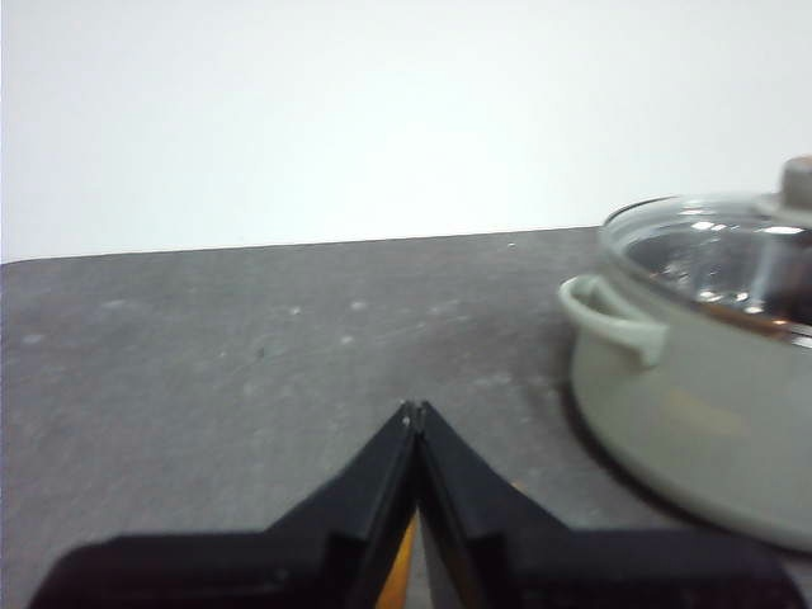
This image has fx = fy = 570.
Q1. If I crop the image to keep only what lies right of the gripper, will the lid at column 728, row 254 still be in the crop?
A1. yes

Q2. Which way, left or right, should the robot turn its wrist to bring the lid at column 728, row 254 to the middle of the picture?
A2. right

Q3. Would the right arm have the shorter reach to the pot at column 692, row 360, if arms stood at the photo's left and right edges?
A3. yes

